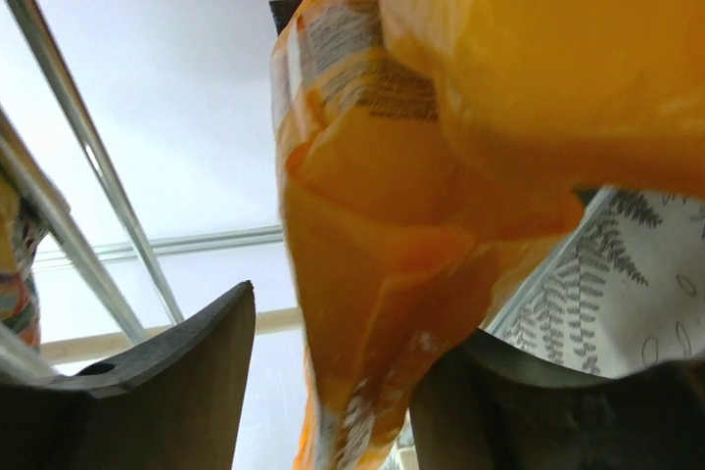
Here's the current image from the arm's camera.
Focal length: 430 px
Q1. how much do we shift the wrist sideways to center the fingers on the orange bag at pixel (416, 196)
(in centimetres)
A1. 1.5 cm to the right.

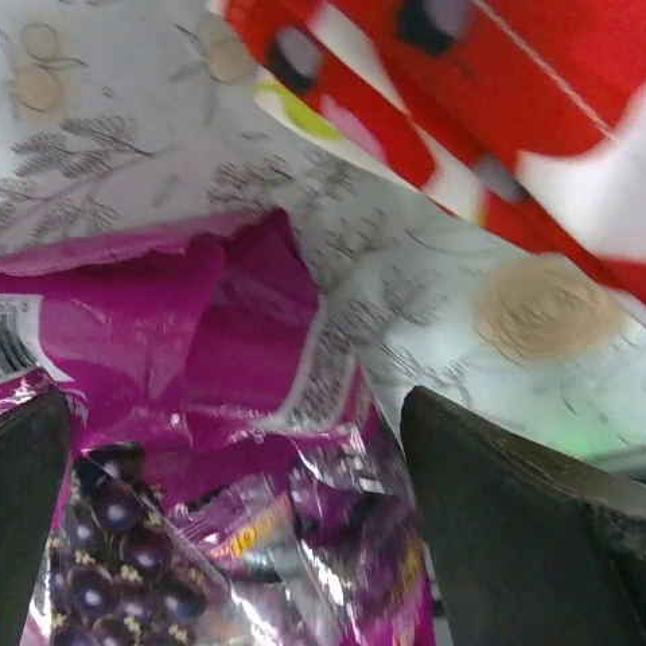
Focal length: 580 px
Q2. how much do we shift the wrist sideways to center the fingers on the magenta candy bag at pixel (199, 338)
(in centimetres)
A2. 0.7 cm to the left.

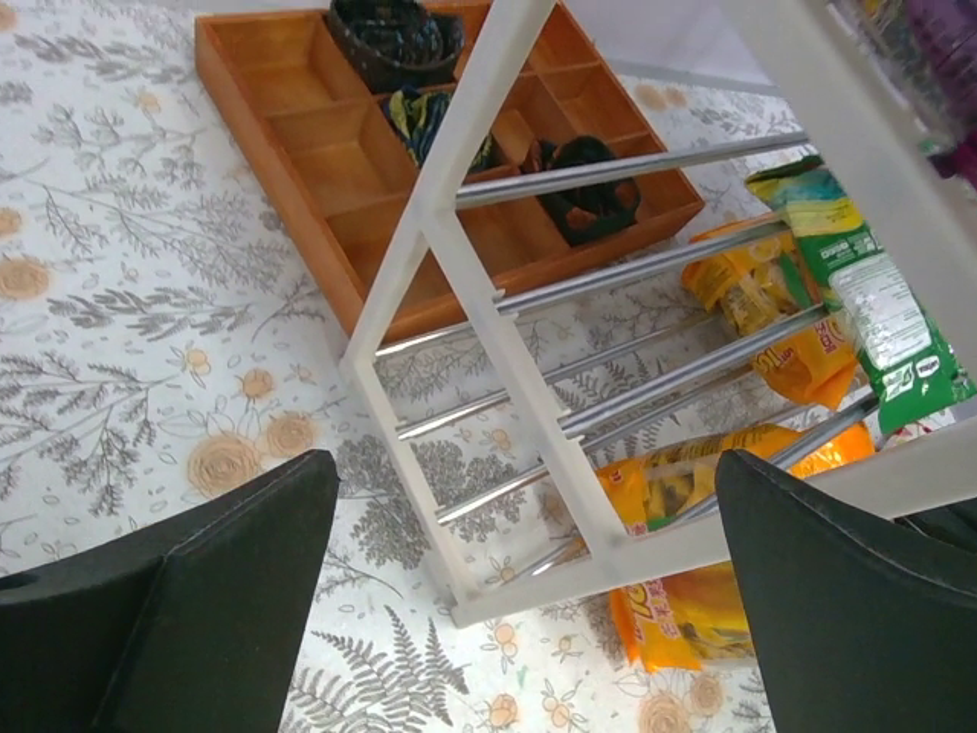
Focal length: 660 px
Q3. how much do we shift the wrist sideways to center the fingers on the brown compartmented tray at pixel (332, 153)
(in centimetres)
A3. 15.6 cm to the left.

